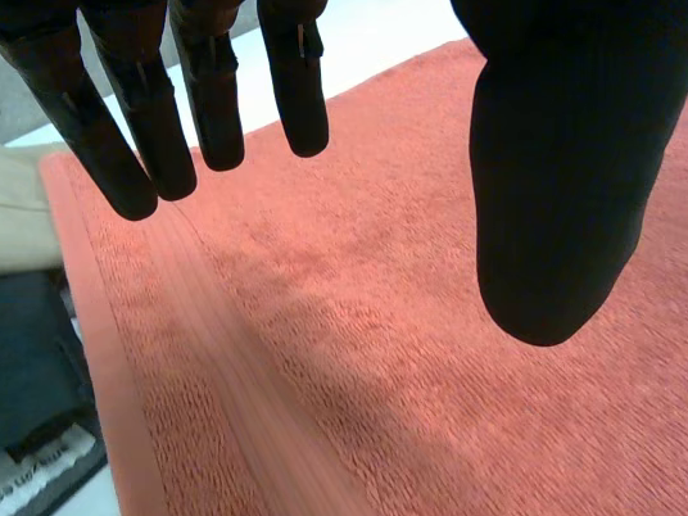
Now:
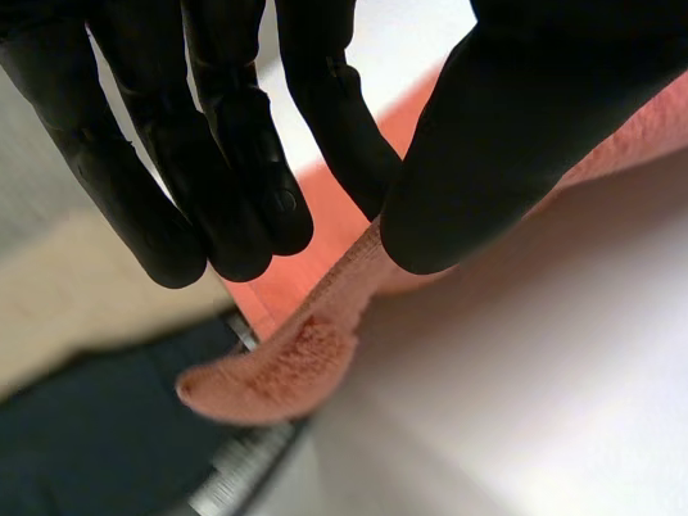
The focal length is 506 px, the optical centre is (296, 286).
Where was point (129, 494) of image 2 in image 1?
out of view
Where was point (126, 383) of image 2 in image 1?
out of view
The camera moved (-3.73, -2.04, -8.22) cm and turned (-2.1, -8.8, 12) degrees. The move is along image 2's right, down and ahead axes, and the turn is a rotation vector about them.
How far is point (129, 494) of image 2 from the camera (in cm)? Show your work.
Same point in image 1: out of view, so can't triangulate
Estimated depth ~ 28.1 cm
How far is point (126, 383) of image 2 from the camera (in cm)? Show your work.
Same point in image 1: out of view, so can't triangulate
Estimated depth ~ 31.9 cm
